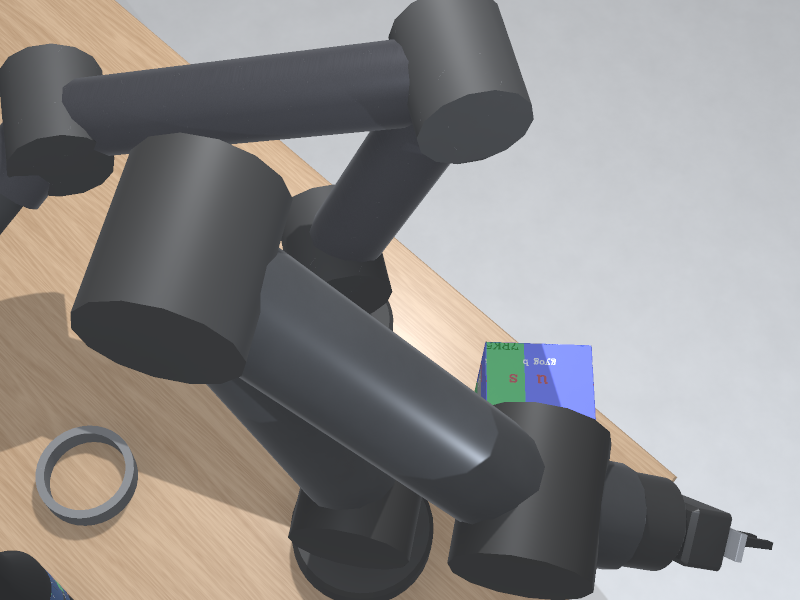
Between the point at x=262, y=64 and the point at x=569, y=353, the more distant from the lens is the point at x=569, y=353.
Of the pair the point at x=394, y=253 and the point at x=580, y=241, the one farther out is the point at x=580, y=241.
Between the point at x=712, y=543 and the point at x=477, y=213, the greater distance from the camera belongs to the point at x=477, y=213.
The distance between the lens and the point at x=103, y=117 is 0.934 meters.
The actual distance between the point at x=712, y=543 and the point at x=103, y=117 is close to 0.570 meters.
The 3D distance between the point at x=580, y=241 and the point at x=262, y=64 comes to 1.197 meters.
